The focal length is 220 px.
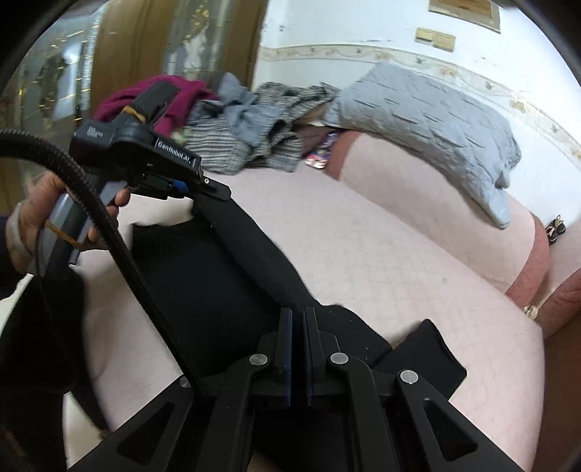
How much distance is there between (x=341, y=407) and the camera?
2.47 inches

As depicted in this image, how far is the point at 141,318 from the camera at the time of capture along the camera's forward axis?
194 mm

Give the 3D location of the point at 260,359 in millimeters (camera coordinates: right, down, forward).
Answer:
(-11, 38, 75)

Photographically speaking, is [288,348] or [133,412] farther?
[133,412]

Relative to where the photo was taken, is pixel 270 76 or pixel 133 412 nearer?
pixel 133 412

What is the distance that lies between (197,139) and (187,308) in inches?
19.95

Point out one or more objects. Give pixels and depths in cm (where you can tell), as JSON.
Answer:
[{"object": "grey quilted pillow", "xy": [429, 123], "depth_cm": 41.4}, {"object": "pants", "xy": [218, 283]}, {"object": "black cable", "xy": [109, 225]}]

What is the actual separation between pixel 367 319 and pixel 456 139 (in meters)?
0.47

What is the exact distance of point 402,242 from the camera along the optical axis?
0.42 meters

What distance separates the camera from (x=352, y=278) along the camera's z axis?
31.1 centimetres

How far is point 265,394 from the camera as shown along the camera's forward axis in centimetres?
6.2

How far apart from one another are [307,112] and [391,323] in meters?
0.63

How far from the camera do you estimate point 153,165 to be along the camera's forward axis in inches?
5.09

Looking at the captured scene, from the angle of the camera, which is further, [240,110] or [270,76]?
[270,76]

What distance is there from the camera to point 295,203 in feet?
1.50

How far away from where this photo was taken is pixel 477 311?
0.30 m

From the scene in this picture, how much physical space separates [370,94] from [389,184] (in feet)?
0.95

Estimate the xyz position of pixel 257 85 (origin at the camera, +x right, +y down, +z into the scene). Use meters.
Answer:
(-0.195, -0.969, 1.009)
